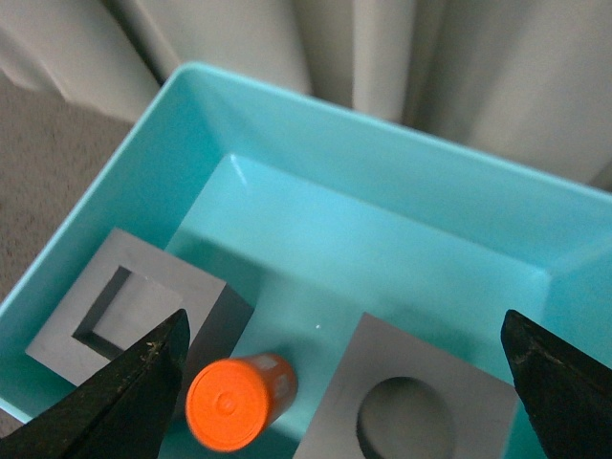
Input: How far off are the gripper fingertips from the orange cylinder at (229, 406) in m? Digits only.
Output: 0.13
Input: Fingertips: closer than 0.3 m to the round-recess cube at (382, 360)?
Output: Yes.
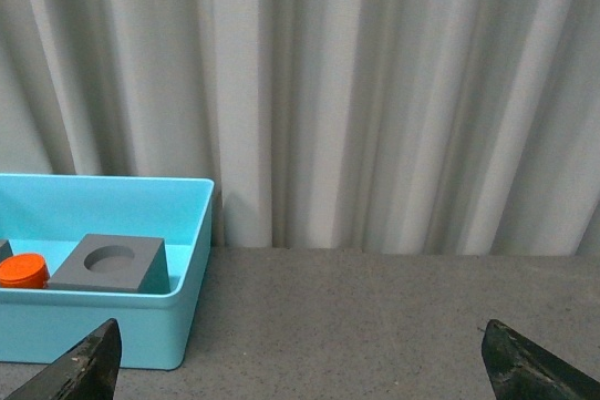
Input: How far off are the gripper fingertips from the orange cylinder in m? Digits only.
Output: 0.40
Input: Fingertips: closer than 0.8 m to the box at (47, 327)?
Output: Yes.
